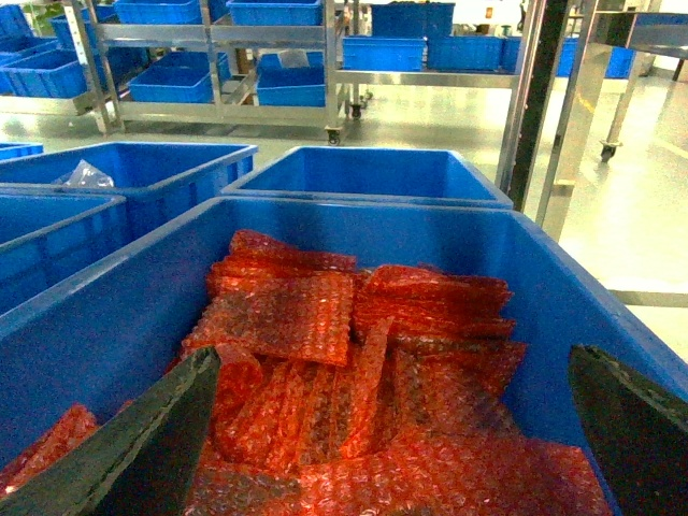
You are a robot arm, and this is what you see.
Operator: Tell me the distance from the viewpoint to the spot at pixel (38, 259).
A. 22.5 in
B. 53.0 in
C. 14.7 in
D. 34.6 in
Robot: C.
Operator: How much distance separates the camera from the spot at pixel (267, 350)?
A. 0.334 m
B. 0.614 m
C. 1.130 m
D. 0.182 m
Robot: A.
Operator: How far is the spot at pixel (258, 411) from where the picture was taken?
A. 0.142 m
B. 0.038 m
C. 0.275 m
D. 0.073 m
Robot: C.
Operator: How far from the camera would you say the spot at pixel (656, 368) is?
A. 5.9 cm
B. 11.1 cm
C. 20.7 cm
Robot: C.
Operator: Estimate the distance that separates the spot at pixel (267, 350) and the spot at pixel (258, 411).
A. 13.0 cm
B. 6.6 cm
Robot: B.
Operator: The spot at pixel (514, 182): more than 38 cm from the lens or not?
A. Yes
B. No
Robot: A.
